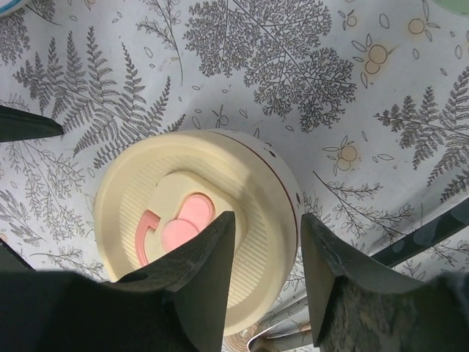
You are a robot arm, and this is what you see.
Looking at the image, does the cream-lidded bowl at (215,165) sit to the right of the end effector?
Answer: No
if the hand moves 4 cm straight ahead, does it still fall short of the cream-lidded bowl at (215,165)
Answer: No
